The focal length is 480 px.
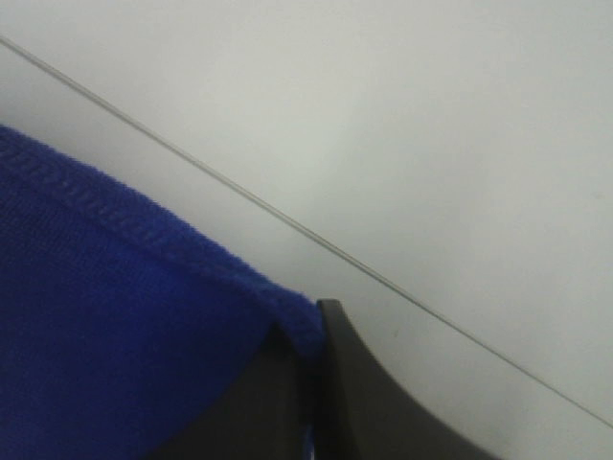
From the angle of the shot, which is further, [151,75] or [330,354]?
[151,75]

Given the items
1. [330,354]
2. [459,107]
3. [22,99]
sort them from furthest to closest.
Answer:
[459,107] → [22,99] → [330,354]

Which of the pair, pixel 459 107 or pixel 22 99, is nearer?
pixel 22 99

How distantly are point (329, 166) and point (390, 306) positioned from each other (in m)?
0.08

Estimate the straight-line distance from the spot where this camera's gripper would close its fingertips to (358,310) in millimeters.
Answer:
114

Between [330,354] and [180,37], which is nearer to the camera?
[330,354]

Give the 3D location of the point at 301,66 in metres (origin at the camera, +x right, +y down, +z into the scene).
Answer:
(-0.003, -0.079, 0.260)

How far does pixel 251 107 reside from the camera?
244mm

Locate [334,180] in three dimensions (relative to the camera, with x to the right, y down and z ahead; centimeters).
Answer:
(1.4, -1.7, 24.6)

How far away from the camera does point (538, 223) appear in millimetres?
275

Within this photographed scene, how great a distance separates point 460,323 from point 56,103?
217mm

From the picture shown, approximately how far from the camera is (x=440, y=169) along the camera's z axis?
10.50 inches

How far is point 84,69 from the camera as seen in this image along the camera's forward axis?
8.70 inches

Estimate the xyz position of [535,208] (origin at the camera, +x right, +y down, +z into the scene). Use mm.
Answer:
(132, -3, 278)

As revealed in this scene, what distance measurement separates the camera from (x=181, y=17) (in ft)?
0.81

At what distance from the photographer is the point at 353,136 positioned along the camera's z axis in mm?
257

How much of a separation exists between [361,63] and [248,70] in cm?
6.6

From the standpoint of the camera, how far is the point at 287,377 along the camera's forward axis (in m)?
0.08

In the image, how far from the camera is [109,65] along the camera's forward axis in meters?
0.23

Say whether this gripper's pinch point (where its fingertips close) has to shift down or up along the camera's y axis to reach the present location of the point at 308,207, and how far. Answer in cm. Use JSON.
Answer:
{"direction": "up", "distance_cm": 3.4}

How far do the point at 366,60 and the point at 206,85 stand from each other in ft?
0.30

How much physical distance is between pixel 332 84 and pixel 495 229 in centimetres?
12.0

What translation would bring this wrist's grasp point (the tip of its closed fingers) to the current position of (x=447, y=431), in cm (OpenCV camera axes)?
(1.9, -0.1, -5.3)

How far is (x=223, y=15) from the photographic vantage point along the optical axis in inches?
10.02

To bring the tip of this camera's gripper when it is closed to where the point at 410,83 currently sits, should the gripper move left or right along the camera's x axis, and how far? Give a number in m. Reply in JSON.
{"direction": "right", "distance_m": 0.060}

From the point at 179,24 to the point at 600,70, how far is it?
0.27 meters

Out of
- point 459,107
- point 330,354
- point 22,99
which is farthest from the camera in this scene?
point 459,107
